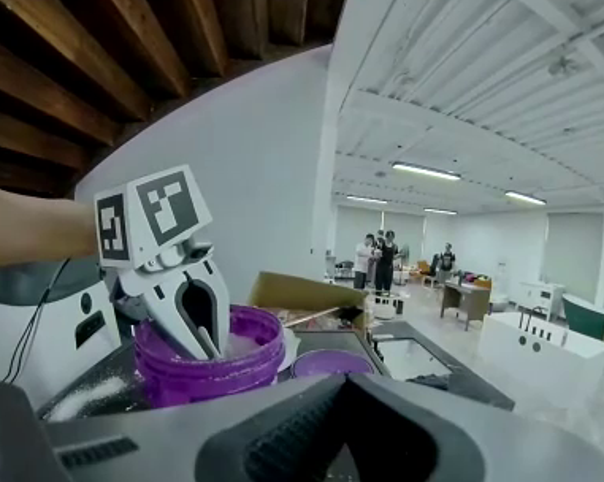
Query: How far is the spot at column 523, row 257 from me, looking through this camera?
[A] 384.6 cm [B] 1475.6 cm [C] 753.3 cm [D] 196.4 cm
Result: A
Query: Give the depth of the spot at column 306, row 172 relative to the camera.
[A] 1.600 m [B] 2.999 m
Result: A
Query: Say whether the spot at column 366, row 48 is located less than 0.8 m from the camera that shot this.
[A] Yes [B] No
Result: B
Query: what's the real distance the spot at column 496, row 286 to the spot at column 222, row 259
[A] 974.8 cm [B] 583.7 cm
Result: B
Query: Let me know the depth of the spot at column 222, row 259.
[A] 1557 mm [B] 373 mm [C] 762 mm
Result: A
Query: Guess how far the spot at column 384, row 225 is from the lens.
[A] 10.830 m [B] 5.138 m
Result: B
